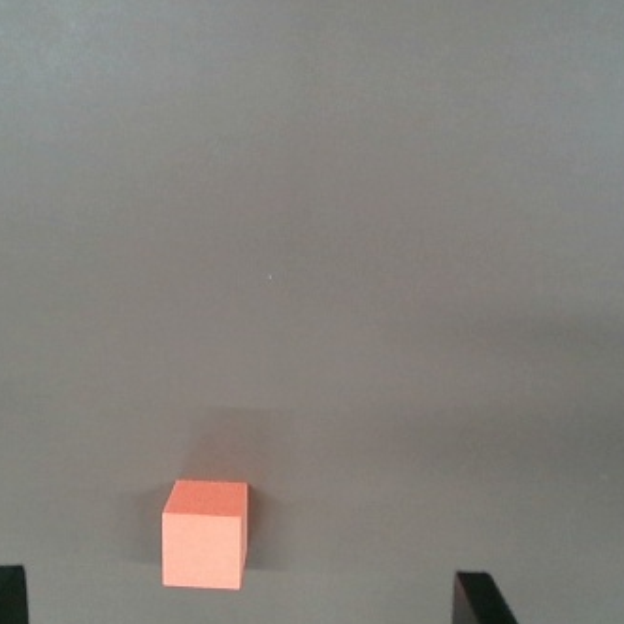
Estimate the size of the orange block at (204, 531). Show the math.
True size ~ 8.4 cm
Edges: (202, 588), (206, 480)
Size in the image = sqrt((206 - 202)**2 + (588 - 480)**2) = 108 px
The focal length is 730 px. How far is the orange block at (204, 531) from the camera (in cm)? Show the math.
Depth = focal length * true size / size in the image = 730 * 8.4 / 108 = 56.8 cm
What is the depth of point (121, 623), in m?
0.65
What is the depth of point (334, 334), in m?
0.57
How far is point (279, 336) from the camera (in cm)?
57.6
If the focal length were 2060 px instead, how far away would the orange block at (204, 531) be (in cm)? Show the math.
Depth = focal length * true size / size in the image = 2060 * 8.4 / 108 = 160.2 cm
